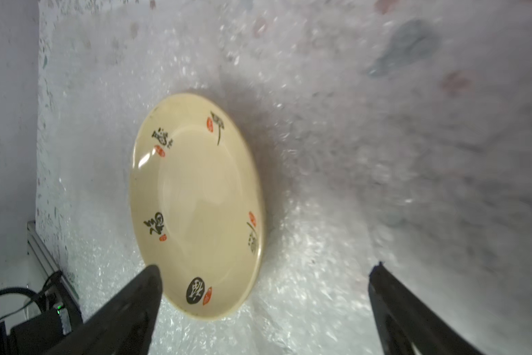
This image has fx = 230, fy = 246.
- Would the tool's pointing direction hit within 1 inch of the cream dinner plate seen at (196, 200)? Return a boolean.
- False
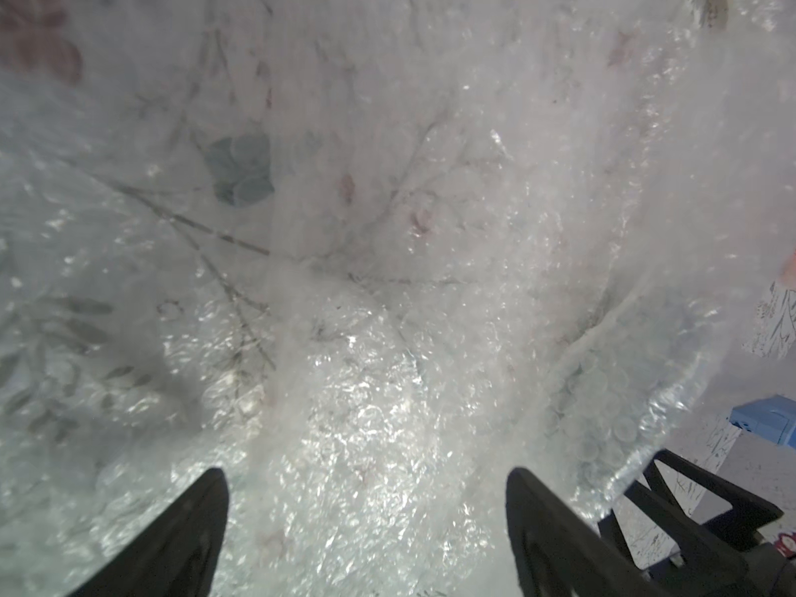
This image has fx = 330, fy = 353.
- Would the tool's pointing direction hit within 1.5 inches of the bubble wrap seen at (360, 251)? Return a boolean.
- False
